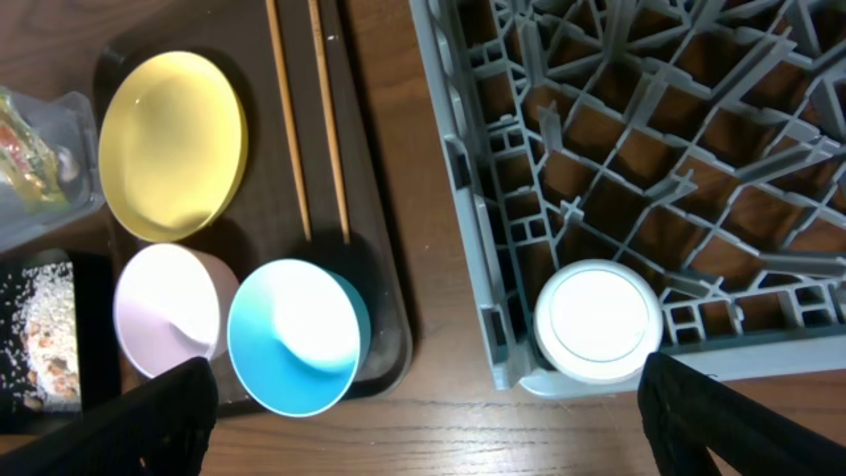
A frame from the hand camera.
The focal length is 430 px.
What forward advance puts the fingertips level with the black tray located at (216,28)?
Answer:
0.392 metres
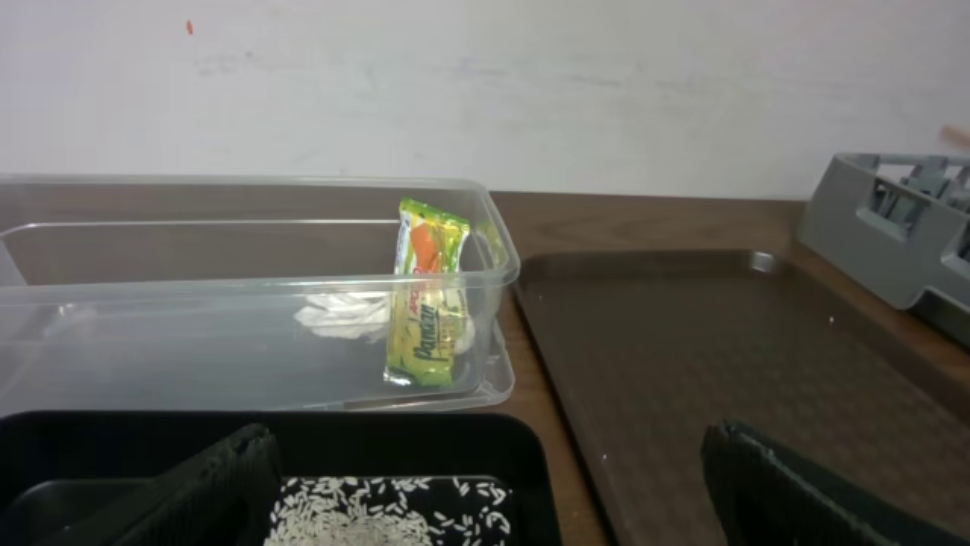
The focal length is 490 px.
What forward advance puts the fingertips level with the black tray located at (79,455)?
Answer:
0.105 metres
